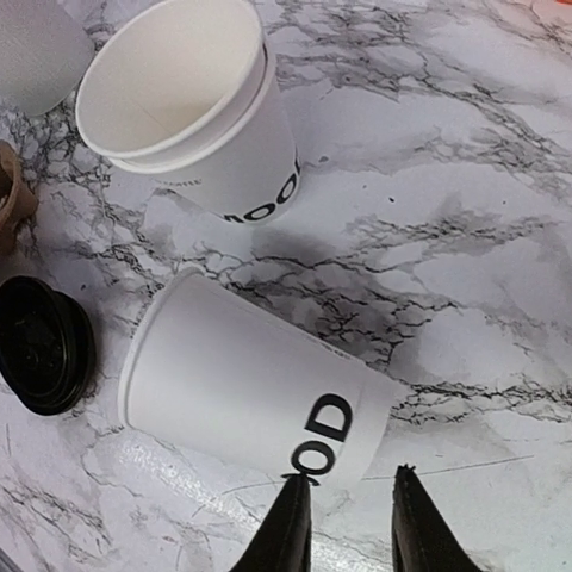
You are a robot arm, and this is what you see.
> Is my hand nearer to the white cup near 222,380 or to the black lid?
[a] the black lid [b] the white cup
b
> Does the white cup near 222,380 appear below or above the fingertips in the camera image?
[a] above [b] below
a
